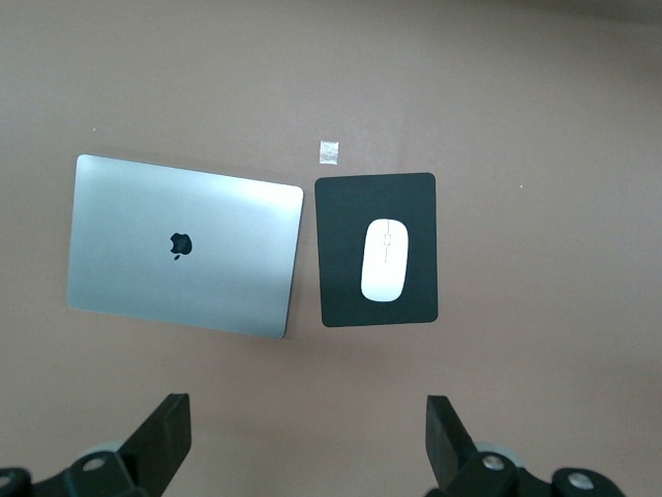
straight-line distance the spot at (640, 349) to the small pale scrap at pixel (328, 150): 20.8 inches
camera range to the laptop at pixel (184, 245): 21.3 inches
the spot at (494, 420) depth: 23.0 inches
